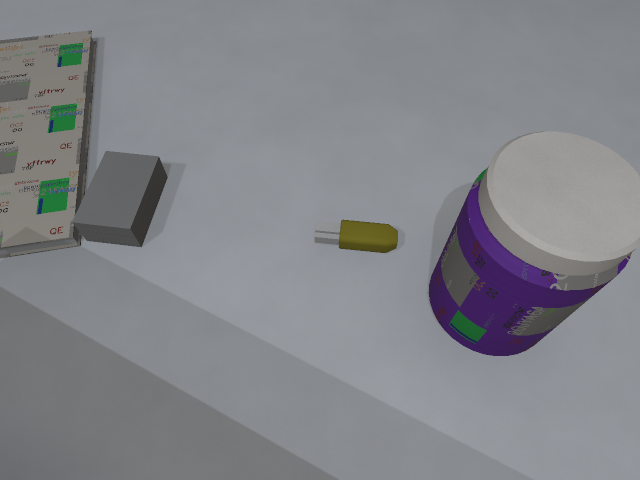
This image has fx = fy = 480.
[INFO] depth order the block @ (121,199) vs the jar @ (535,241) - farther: the block
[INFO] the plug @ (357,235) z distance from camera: 280 mm
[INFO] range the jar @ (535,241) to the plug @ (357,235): 123 mm
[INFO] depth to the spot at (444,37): 397 mm
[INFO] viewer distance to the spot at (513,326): 216 mm
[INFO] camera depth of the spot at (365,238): 280 mm
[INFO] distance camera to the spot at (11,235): 282 mm
